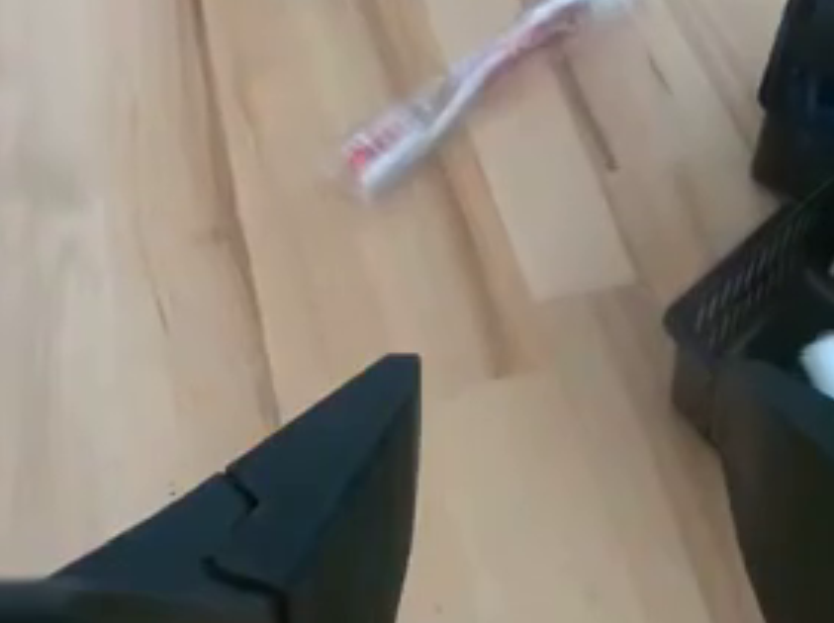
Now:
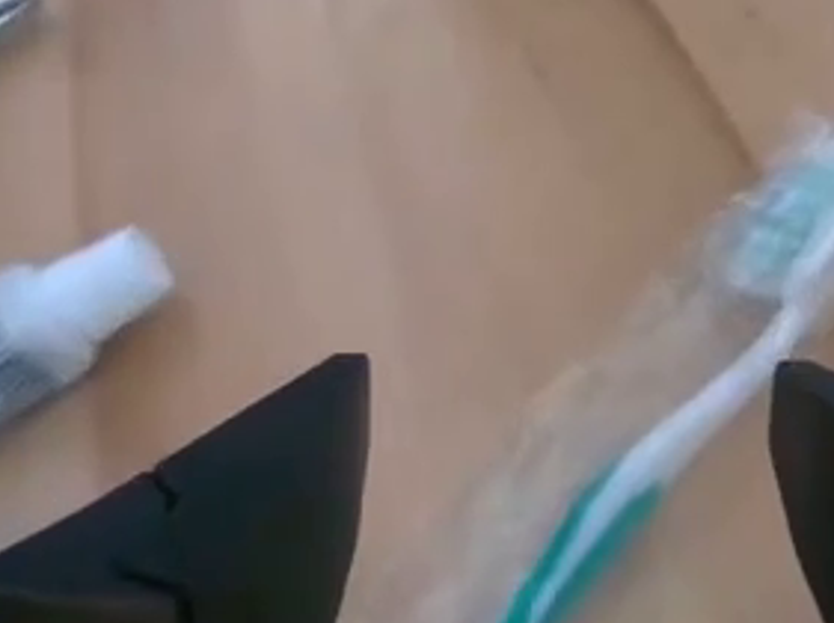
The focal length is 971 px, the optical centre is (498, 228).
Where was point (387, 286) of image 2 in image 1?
[12, 471]
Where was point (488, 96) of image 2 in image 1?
[120, 335]
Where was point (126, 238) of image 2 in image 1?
out of view
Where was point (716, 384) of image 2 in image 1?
hidden
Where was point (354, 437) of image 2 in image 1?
on the gripper
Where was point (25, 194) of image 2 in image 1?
out of view
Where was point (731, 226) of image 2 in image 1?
hidden
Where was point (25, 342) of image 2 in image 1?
out of view
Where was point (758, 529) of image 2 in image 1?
out of view
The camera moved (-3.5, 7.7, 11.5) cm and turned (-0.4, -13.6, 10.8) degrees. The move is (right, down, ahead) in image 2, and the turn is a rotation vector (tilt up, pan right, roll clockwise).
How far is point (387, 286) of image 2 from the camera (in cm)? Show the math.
Match in image 1: (12, 471)
Lens distortion: small
Without the rotation = (12, 471) rotated by (0.4, 13.6, -10.8) degrees = (321, 505)
Shift in y = 505 − 286 = 219 px
Pixels from centre = 505 − 228 = 277 px
Depth = (focal length × move down − pixels from centre × move ahead) ÷ shift = (971 × 7.7 − 277 × 11.5) ÷ 219 = (7476.7 − 3185.5) ÷ 219 = 4291.2 ÷ 219 = 19.6 cm
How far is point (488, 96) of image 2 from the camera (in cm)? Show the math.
Match in image 1: (120, 335)
Lens distortion: small
Without the rotation = (120, 335) rotated by (0.4, 13.6, -10.8) degrees = (390, 366)
Shift in y = 366 − 96 = 270 px
Pixels from centre = 366 − 228 = 138 px
Depth = (focal length × move down − pixels from centre × move ahead) ÷ shift = (971 × 7.7 − 138 × 11.5) ÷ 270 = (7476.7 − 1587) ÷ 270 = 5889.7 ÷ 270 = 21.8 cm
